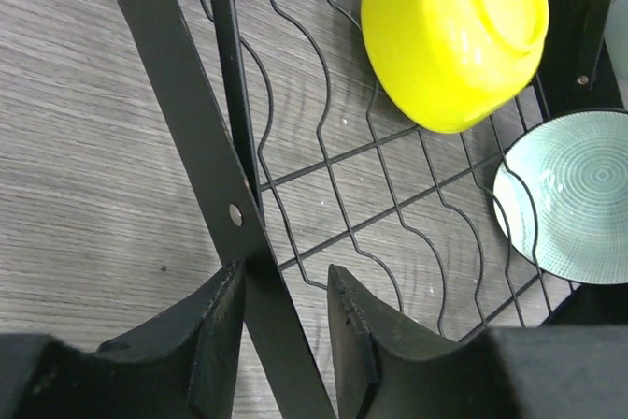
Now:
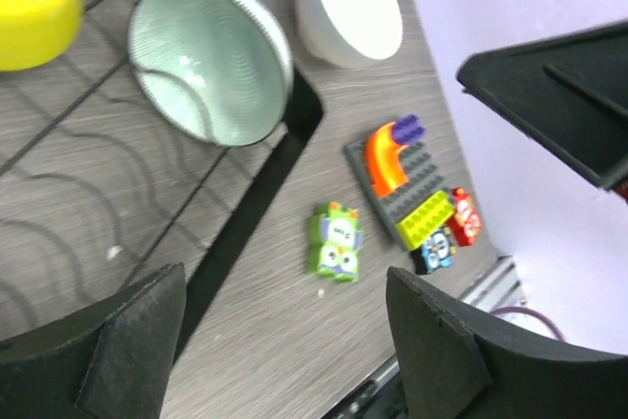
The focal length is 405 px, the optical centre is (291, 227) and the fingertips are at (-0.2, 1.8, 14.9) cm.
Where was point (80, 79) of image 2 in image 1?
[460, 153]
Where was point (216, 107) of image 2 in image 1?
[545, 230]
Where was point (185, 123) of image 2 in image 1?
[512, 232]
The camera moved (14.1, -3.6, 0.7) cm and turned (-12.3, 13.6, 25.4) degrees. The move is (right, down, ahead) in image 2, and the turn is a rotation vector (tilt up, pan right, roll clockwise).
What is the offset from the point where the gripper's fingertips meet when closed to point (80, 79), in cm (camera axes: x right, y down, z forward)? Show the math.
Same point in image 1: (460, 153)
Lens distortion: small
Corrected for the turn = (460, 153) rotated by (12.3, -13.6, -25.4) degrees = (300, 20)
Parallax in x = 300 - 80 = 220 px
Pixels from centre = 300 - 291 = 9 px
Depth = (focal length · move right - pixels from centre · move ahead) / parallax = (405 · 14.1 - 9 · 0.7) / 220 = (5710.5 - 6.3) / 220 = 5704.2 / 220 = 25.9 cm
Right of the camera ≈ -13.6 cm
Down from the camera ≈ -9.6 cm
From the fingertips = (right, down, depth) - fingertips = (-13.6, -9.6, 25.9) - (-0.2, 1.8, 14.9) = (-13.4, -11.4, 11.0) cm
Would the fingertips close on that exact spot? no
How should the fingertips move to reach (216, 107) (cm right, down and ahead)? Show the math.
Same point in image 1: (545, 230)
Lens distortion: small
Corrected for the turn = (545, 230) rotated by (12.3, -13.6, -25.4) degrees = (398, 65)
Parallax in x = 398 - 216 = 182 px
Pixels from centre = 398 - 291 = 107 px
Depth = (focal length · move right - pixels from centre · move ahead) / parallax = (405 · 14.1 - 107 · 0.7) / 182 = (5710.5 - 74.9) / 182 = 5635.6 / 182 = 31.0 cm
Right of the camera = (x - centre x) · depth / focal length = (216 - 291) · 31.0 / 405 = -5.7 cm
Down from the camera = (y - centre y) · depth / focal length = (107 - 227) · 31.0 / 405 = -9.2 cm
From the fingertips = (right, down, depth) - fingertips = (-5.7, -9.2, 31.0) - (-0.2, 1.8, 14.9) = (-5.5, -11.0, 16.1) cm
Would the fingertips close on that exact spot? no
